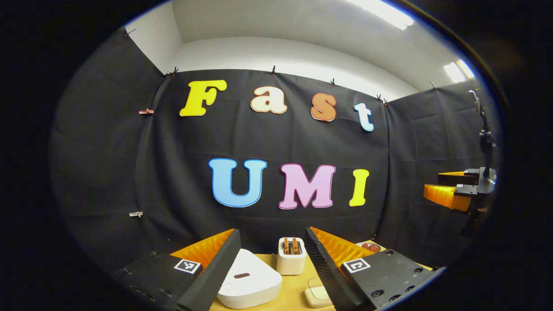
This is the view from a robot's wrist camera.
nearest to cam (the toaster|the point at [355, 219]) - The toaster.
